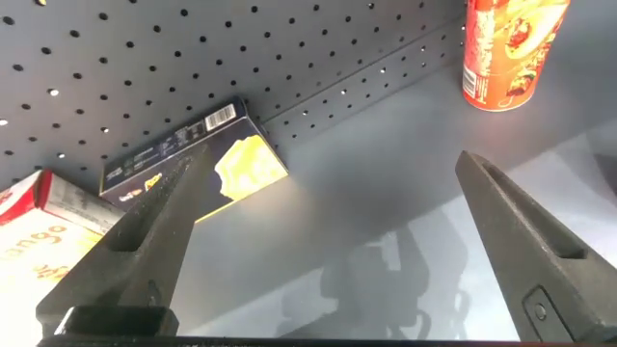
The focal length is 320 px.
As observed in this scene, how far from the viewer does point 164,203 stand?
91 mm

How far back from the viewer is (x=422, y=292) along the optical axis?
0.267 meters

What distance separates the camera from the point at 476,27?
270mm

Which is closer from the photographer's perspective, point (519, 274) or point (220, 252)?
point (519, 274)

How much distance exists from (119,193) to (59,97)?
9.6 centimetres

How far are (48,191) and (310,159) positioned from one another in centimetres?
25.8

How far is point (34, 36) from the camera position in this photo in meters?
0.223

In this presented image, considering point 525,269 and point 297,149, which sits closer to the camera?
point 525,269

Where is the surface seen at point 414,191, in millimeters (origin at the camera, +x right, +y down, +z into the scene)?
(105, 15, 318)

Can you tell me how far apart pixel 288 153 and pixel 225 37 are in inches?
6.33

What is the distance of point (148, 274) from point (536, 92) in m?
0.393

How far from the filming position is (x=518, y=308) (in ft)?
0.283

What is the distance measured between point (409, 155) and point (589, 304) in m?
0.285

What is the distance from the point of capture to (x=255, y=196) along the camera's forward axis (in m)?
0.378

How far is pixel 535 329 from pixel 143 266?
97 mm

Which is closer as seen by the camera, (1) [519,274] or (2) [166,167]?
(1) [519,274]

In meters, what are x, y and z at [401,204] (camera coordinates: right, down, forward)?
(0.092, 0.028, 0.314)

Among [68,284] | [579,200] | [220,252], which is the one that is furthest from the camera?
[220,252]

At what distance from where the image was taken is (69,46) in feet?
0.774

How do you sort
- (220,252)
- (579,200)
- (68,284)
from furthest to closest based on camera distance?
(220,252)
(579,200)
(68,284)

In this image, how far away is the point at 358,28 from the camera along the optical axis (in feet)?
1.033

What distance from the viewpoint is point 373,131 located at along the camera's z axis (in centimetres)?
37.2

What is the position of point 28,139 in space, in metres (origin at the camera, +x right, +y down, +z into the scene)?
(-0.241, -0.032, 0.273)
